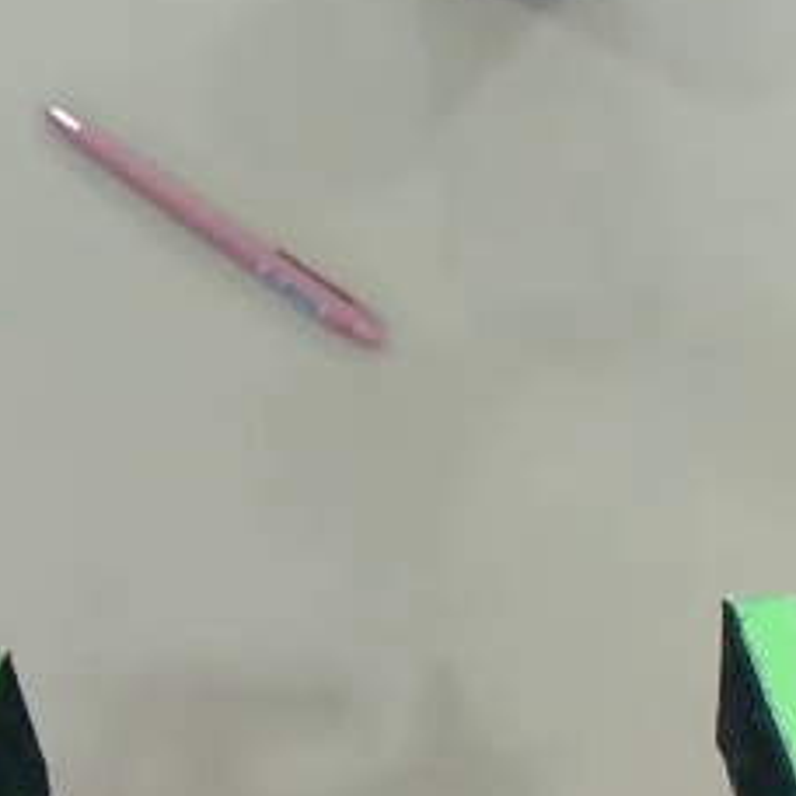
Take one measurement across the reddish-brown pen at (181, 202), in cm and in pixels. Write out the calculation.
Actual size ~ 14.4 cm
Edges: (47, 109), (382, 343)
Size in pixels = sqrt((382 - 47)**2 + (343 - 109)**2) = 409 px
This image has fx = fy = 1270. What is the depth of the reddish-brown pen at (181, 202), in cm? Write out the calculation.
Distance = focal length * actual size / size in pixels = 1270 * 14.4 / 409 = 44.7 cm
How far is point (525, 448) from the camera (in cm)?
41.0
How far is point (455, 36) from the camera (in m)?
0.46
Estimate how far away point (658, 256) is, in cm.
43.5
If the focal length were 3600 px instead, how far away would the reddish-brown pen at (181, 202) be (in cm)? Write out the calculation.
Distance = focal length * actual size / size in pixels = 3600 * 14.4 / 409 = 126.7 cm
